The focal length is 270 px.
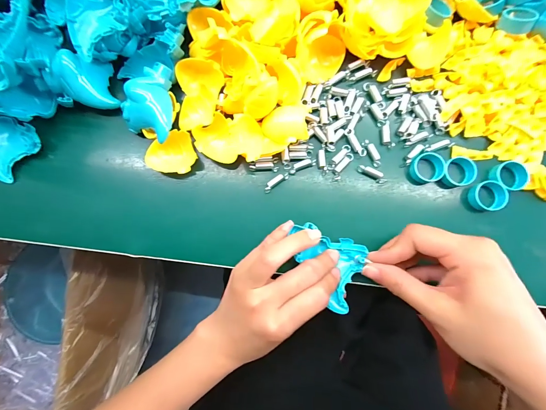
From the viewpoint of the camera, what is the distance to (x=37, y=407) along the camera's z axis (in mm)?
735

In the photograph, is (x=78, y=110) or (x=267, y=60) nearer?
(x=267, y=60)

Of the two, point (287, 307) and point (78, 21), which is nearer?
point (287, 307)

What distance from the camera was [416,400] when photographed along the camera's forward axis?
31.7cm

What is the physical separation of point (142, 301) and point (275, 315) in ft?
2.027

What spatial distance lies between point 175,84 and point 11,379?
106.7 centimetres

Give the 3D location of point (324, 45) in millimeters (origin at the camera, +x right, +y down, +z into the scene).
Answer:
(47, -149, 255)

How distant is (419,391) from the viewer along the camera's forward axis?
1.060ft

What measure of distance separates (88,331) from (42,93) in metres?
0.536

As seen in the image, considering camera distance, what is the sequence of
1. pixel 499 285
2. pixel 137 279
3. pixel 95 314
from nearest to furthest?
pixel 499 285 < pixel 95 314 < pixel 137 279

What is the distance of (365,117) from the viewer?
25.8 centimetres

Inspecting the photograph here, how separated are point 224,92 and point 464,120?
0.219 m

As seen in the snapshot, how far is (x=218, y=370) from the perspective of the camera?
23.1 cm

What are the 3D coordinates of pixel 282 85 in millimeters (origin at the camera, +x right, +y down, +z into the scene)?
(8, -113, 257)

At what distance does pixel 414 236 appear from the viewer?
7.60 inches

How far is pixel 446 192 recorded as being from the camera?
9.82 inches

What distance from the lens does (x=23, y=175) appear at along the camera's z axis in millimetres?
264

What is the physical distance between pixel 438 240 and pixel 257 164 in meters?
0.154

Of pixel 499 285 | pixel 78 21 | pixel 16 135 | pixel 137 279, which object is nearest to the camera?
pixel 499 285

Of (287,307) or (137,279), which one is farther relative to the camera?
(137,279)

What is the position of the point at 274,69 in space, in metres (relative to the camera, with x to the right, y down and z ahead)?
(0.000, -0.125, 0.249)

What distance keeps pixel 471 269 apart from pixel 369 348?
0.217 metres

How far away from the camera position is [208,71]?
25.4 cm
